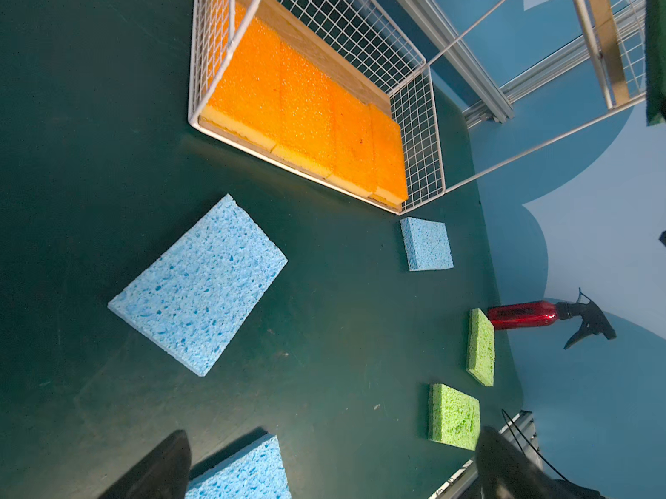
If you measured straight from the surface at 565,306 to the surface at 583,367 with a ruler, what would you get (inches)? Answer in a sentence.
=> I'd say 7.6 inches.
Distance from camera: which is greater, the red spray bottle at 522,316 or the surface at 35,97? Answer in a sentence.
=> The red spray bottle at 522,316, it's more distant.
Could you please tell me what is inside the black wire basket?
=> The basket is white, holding orange sponges.
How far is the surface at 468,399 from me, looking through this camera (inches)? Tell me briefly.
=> Around 16.5 inches.
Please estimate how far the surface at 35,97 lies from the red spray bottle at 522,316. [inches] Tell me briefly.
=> Somewhere around 27.8 inches.
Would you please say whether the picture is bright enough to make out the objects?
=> Yes, it is clearly lit.
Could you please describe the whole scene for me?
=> Several blue and green sponges lie spread out on a dark green surface, near a white wire basket holding orange sponges. A red spray bottle with a black nozzle stands near the edge, in front of a wall in shades of blue. Dark gripper fingers are visible at the bottom of the view.
